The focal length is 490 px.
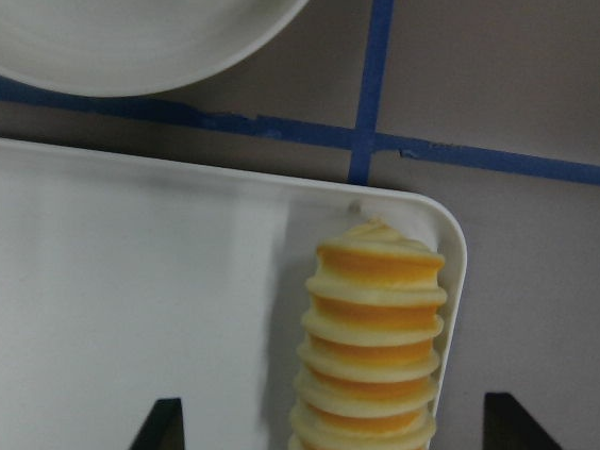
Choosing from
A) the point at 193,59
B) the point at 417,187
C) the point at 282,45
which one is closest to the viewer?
the point at 193,59

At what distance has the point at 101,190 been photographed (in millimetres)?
218

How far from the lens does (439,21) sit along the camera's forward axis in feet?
0.753

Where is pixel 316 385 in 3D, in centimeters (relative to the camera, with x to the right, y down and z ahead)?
(0.7, 7.0, 21.5)

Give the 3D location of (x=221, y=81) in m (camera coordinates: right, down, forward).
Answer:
(-0.035, -0.064, 0.219)

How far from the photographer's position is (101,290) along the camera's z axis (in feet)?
0.741

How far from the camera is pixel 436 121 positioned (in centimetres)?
23.7

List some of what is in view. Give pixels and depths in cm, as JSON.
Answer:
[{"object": "bread", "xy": [371, 368], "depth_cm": 20.4}, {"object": "cream tray", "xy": [112, 294], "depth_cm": 22.7}]

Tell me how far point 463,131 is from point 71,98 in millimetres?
179

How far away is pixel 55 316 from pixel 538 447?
200 mm

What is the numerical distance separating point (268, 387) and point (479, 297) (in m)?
0.117

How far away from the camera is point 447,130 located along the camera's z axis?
0.238 m

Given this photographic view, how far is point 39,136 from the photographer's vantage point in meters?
0.213

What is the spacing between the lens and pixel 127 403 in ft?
0.774

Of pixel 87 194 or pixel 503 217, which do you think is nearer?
pixel 87 194

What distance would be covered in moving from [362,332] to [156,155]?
118mm

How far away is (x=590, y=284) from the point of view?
0.865 ft

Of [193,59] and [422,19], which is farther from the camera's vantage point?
[422,19]
